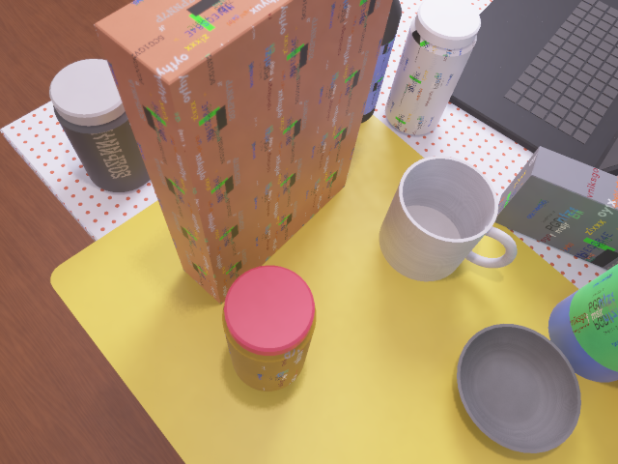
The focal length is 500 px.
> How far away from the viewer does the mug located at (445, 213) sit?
Estimated at 550 mm.
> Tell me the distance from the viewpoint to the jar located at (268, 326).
343 mm, roughly.
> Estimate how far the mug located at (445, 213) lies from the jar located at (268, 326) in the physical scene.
About 285 mm.
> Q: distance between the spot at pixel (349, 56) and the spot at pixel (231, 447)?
Close to 332 mm.
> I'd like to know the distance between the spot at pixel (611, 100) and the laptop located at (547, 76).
About 84 mm.
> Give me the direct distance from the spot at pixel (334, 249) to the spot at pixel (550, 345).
About 225 mm.
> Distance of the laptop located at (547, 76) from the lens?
Its depth is about 654 mm.
